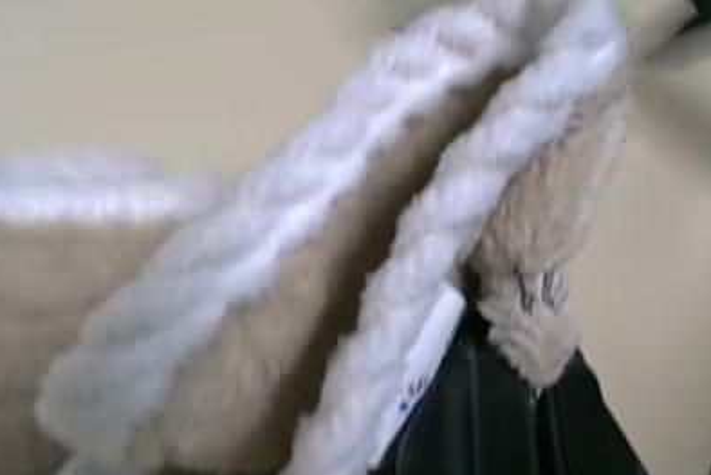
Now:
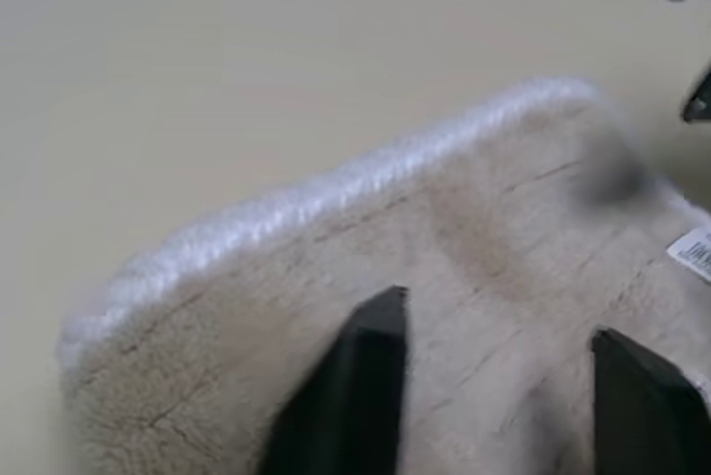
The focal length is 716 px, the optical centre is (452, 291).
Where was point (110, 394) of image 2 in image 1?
out of view
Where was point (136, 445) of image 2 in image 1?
out of view
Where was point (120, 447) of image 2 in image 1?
out of view
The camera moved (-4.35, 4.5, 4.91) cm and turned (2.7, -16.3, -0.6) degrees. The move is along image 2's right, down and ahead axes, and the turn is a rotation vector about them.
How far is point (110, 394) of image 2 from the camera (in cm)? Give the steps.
Same point in image 1: out of view, so can't triangulate
Depth by eye ≈ 14.6 cm
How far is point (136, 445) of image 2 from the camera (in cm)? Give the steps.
Same point in image 1: out of view, so can't triangulate
Depth by eye ≈ 13.9 cm
